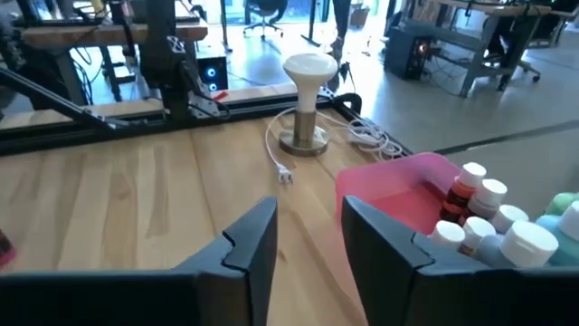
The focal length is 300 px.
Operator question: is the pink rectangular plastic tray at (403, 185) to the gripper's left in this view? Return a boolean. False
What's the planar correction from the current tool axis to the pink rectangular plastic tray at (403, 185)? Right 173 mm, down 148 mm
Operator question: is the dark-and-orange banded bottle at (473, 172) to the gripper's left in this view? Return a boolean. False
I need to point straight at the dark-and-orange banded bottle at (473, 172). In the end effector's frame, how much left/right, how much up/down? Right 223 mm, down 89 mm
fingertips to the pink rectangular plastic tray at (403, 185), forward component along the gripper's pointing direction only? Approx. 331 mm
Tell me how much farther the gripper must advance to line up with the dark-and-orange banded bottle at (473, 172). Approx. 245 mm
